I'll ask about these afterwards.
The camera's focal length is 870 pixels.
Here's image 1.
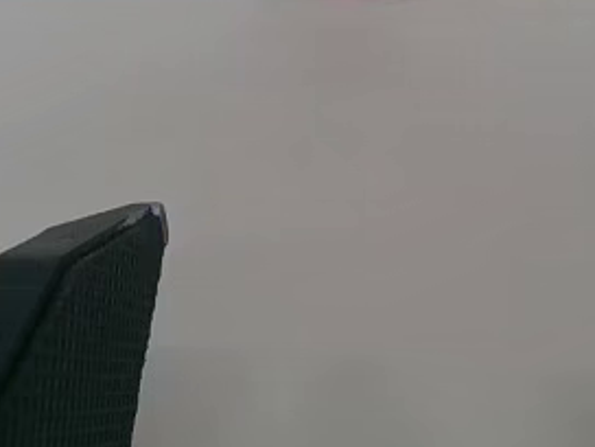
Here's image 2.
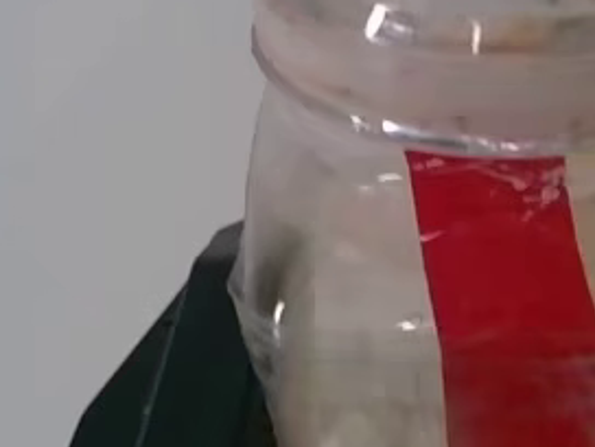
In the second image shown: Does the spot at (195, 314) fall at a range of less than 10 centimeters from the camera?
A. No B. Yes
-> B. Yes
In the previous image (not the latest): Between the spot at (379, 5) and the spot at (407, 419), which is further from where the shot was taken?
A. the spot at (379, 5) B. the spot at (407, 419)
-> A. the spot at (379, 5)
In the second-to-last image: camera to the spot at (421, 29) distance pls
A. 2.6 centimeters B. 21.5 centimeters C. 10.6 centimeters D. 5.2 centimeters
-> B. 21.5 centimeters
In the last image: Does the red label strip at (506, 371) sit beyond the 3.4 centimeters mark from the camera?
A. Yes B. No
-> A. Yes
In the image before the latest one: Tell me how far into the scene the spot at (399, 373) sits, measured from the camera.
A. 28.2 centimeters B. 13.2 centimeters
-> B. 13.2 centimeters
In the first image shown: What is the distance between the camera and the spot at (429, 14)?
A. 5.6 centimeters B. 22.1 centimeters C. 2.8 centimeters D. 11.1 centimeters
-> B. 22.1 centimeters
